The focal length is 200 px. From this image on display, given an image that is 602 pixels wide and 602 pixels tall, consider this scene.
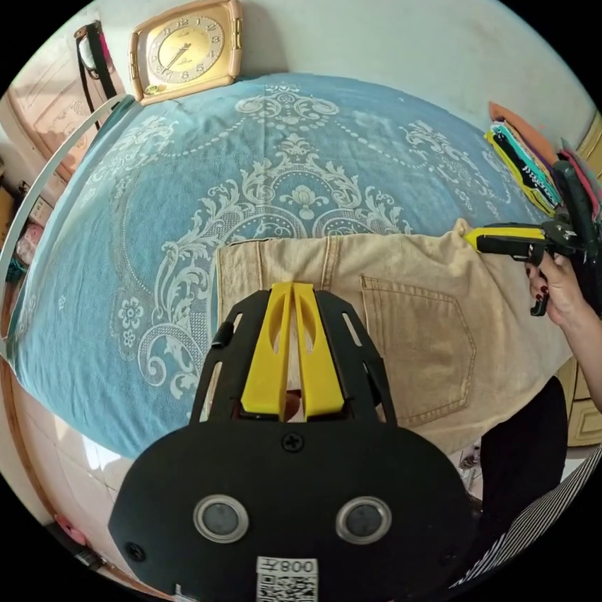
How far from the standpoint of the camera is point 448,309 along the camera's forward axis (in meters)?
0.26

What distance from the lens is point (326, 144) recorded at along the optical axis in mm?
371

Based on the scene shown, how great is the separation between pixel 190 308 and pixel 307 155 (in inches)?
14.75

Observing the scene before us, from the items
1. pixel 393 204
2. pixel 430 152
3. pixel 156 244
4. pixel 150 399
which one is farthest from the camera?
pixel 430 152

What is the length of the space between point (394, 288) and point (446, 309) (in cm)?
10.1

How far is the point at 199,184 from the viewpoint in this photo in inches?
12.42

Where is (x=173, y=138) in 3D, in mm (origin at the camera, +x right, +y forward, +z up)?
(-344, 356, 439)

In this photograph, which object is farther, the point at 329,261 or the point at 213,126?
the point at 213,126

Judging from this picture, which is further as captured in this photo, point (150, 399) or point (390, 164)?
point (390, 164)

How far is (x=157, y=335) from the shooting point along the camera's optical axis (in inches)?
9.38

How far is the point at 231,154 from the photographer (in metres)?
0.34

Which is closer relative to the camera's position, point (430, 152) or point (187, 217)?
point (187, 217)

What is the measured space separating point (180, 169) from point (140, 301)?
29.6 cm

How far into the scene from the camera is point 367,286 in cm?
26.1

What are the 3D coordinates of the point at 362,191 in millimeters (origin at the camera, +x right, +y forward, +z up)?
(120, 339, 209)

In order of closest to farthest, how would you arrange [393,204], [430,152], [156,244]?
[156,244] → [393,204] → [430,152]

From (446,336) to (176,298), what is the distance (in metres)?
0.41

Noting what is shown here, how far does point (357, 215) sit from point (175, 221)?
0.32 m

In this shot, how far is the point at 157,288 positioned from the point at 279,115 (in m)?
0.54

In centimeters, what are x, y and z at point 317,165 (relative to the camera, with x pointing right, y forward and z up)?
(3.6, 34.8, 27.5)

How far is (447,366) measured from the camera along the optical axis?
24.0cm

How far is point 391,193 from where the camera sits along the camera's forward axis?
0.35m

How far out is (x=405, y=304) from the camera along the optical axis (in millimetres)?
260
